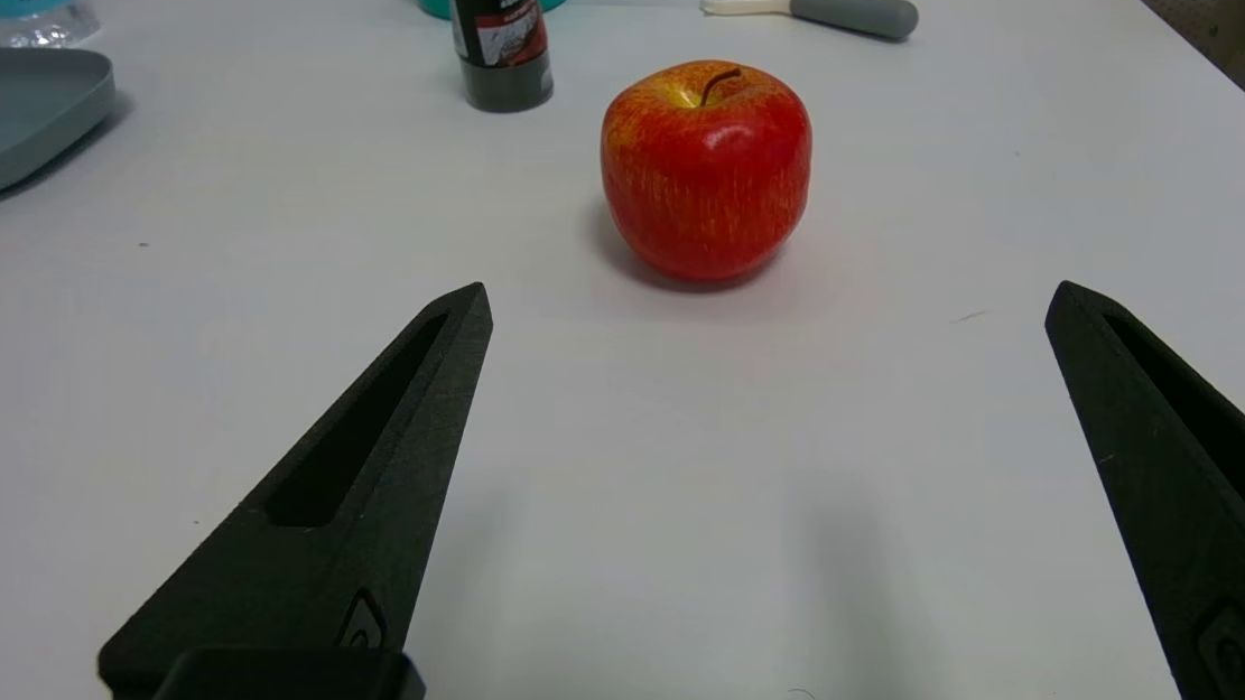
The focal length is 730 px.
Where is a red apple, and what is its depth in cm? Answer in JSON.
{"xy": [705, 149], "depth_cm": 23.6}
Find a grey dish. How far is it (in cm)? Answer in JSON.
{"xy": [48, 87], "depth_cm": 39.5}
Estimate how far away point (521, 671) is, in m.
0.177
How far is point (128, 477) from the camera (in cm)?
21.8
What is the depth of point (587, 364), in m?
0.252
